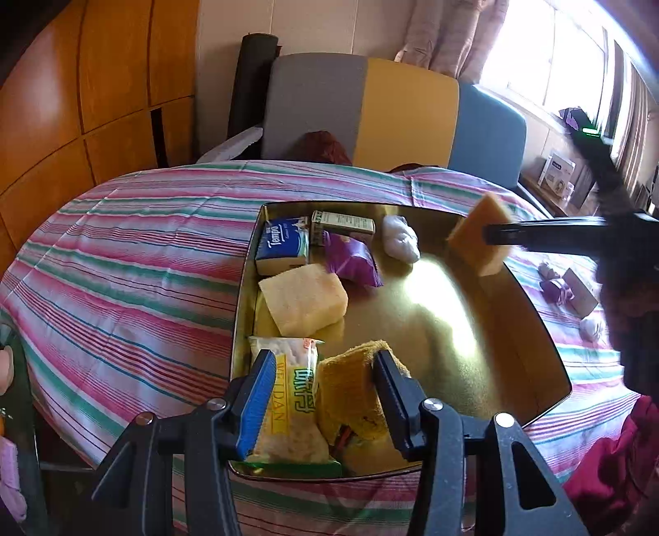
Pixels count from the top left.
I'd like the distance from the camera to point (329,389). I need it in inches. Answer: Point (329,389) sits about 5.2 in away.
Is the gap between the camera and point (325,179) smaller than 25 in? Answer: Yes
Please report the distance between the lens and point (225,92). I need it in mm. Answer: Depth: 947 mm.
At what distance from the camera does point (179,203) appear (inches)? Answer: Estimated at 14.8 in.
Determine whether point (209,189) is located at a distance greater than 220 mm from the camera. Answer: Yes
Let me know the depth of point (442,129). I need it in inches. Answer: Maybe 30.2 in.
